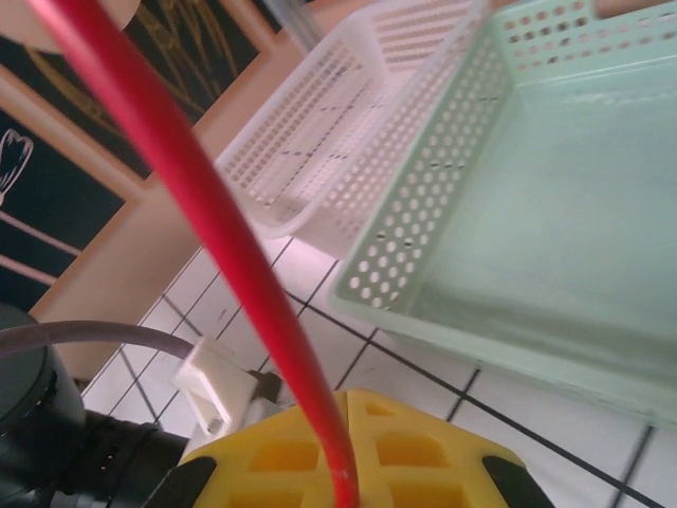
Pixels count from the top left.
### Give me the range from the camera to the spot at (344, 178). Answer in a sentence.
The depth of the spot at (344, 178) is 14.4 in.

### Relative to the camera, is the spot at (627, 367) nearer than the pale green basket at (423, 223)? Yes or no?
Yes

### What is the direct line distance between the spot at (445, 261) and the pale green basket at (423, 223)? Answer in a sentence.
The estimated distance from the pale green basket at (423, 223) to the spot at (445, 261) is 1.5 in.

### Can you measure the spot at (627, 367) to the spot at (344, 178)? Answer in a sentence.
The direct distance between the spot at (627, 367) and the spot at (344, 178) works out to 9.7 in.

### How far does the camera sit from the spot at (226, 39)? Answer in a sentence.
In camera coordinates, the spot at (226, 39) has a depth of 27.7 in.

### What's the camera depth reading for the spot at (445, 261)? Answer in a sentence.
In this image, the depth of the spot at (445, 261) is roughly 14.3 in.

